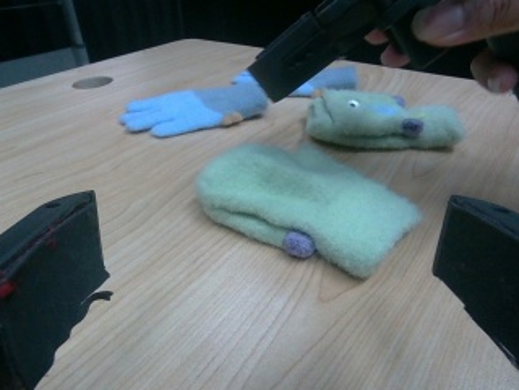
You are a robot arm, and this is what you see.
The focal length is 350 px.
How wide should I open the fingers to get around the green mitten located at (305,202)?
10.7 cm.
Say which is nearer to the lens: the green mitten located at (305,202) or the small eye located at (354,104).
The green mitten.
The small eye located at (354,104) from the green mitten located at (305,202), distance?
13.8 cm.
